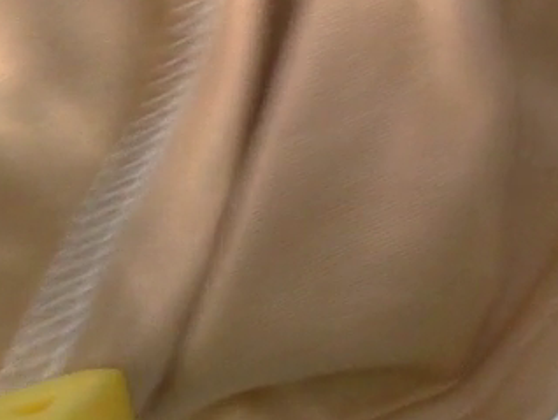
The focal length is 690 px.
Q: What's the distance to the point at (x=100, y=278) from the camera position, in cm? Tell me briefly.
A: The z-distance from the camera to the point at (x=100, y=278) is 9.4 centimeters.
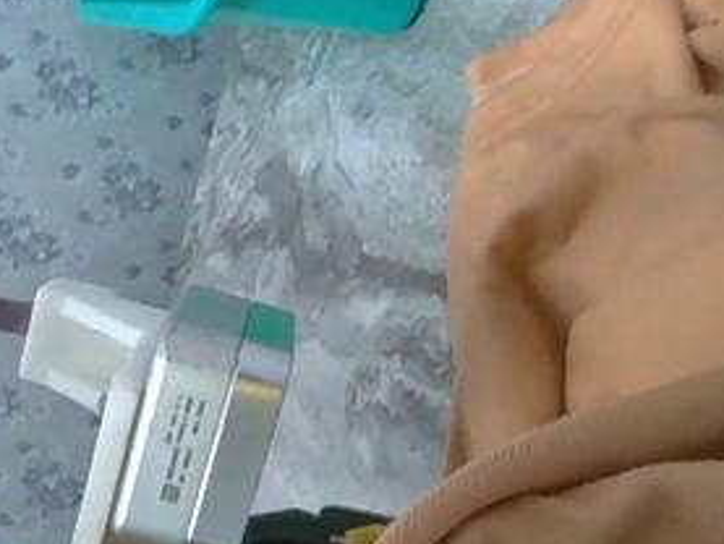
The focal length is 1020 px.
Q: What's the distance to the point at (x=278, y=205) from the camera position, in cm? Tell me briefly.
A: The z-distance from the camera to the point at (x=278, y=205) is 57.3 centimeters.
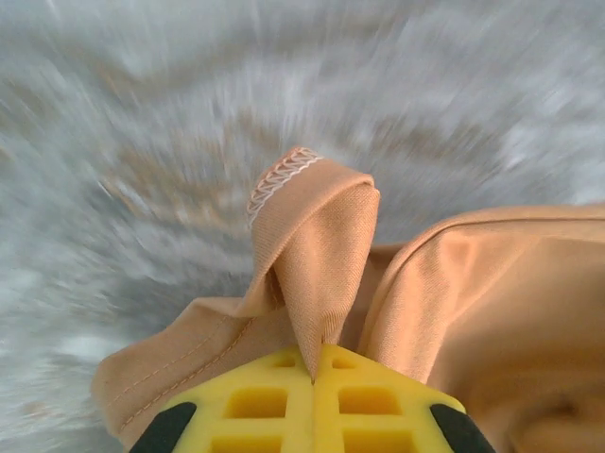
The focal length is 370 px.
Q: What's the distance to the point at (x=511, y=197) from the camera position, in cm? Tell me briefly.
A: The z-distance from the camera to the point at (x=511, y=197) is 27.9 centimeters.
